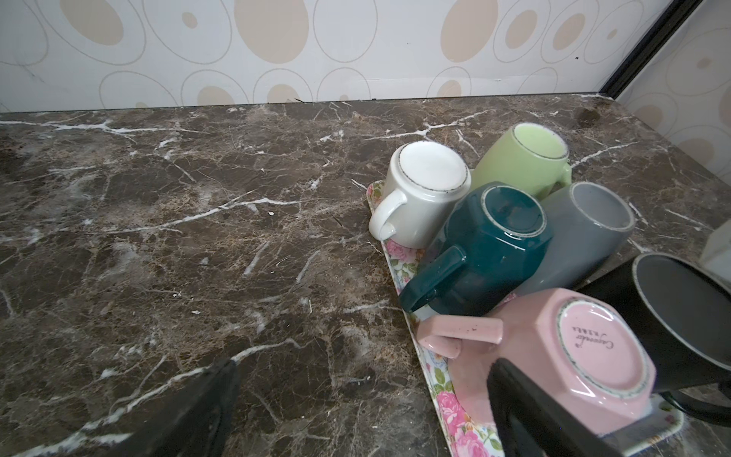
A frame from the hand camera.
the pink mug at 564,337 is the destination; in depth from the camera, the green mug at 524,160 goes closer
For the dark teal mug at 491,245 to be centred across the width of the image, it must move to the left.
Horizontal centring requires the green mug at 524,160 to move toward the left.
Increasing the gripper's distance from the white mug at 427,178 requires a lateral move to the left.
